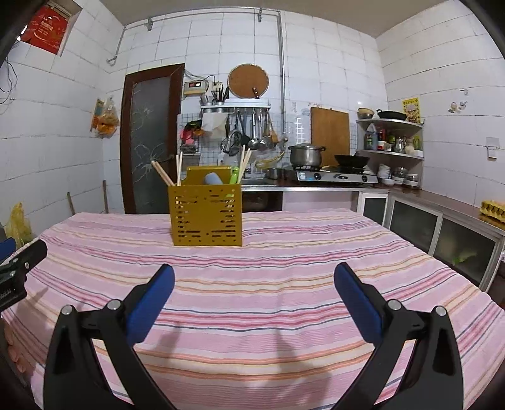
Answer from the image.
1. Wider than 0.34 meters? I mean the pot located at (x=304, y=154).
No
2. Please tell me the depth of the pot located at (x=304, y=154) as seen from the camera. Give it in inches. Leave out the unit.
52.0
